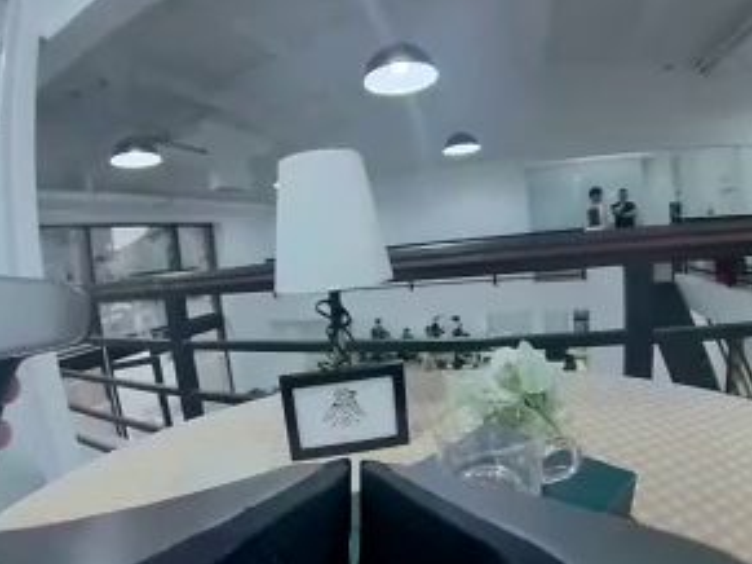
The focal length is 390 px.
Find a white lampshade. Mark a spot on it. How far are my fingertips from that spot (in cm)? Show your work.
Where the fingertips would meet: at (334, 461), depth: about 10.7 cm
White lampshade: at (326, 236), depth: about 45.8 cm
Forward = object depth - fingertip depth = 45.8 - 10.7 = 35.1 cm
Right of the fingertips: about -3.1 cm
Down from the fingertips: about -10.2 cm
Distance = sqrt(forward^2 + right^2 + down^2) = sqrt(35.1^2 + (-3.1)^2 + (-10.2)^2) = 36.7 cm
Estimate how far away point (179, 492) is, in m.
0.392
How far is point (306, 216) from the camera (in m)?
0.464
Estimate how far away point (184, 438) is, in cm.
53.4
